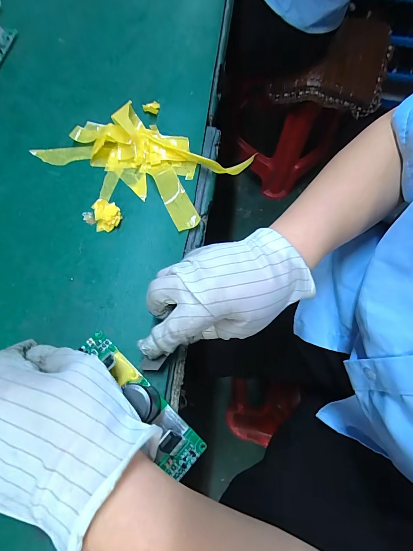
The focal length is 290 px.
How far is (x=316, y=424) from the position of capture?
361mm

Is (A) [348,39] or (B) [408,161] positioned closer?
(B) [408,161]

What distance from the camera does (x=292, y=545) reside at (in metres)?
0.174

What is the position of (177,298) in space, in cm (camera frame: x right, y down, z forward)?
(-2.3, 1.8, 22.5)

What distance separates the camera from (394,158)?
0.271 metres

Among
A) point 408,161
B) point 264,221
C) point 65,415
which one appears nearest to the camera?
point 65,415

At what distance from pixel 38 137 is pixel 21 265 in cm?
17.2

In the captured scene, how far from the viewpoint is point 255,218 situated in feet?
3.935

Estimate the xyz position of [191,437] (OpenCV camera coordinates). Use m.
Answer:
(-0.012, 0.132, 0.230)

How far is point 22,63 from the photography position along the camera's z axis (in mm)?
396

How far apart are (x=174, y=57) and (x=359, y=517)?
1.918ft

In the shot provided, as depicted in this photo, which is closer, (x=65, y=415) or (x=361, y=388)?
(x=65, y=415)

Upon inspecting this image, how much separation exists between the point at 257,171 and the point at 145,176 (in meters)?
0.890

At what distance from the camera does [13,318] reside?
0.871ft

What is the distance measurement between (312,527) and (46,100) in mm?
563

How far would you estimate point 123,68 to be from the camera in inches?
16.01

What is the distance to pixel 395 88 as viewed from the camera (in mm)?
1245

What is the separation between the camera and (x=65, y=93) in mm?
374

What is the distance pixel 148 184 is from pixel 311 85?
0.743m

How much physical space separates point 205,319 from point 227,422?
2.702 ft

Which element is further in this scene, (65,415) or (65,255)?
(65,255)

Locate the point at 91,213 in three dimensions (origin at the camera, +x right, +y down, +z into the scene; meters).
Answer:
(-0.127, -0.068, 0.312)

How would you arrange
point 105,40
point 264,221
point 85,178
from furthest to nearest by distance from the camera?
point 264,221
point 105,40
point 85,178
